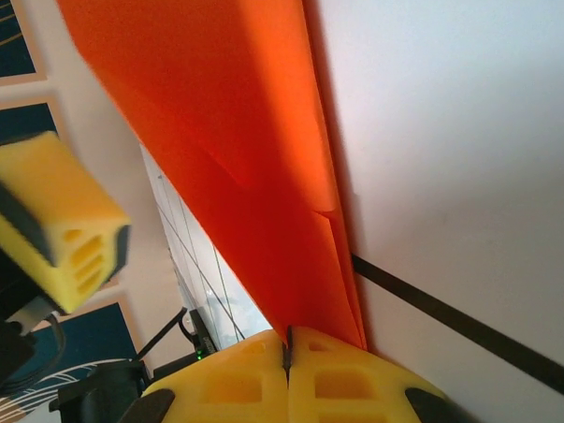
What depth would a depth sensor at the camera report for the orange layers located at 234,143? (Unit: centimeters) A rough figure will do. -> 8 cm.
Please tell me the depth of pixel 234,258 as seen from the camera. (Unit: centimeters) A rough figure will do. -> 9 cm.
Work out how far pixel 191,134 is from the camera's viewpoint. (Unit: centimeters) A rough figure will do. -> 8 cm.
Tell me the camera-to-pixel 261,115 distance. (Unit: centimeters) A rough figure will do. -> 7 cm.
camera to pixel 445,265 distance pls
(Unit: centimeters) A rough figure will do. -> 5 cm.
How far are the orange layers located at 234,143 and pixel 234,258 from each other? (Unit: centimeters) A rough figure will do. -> 3 cm.
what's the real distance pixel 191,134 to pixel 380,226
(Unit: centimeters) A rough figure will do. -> 4 cm.
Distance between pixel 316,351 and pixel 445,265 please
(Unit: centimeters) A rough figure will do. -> 4 cm.
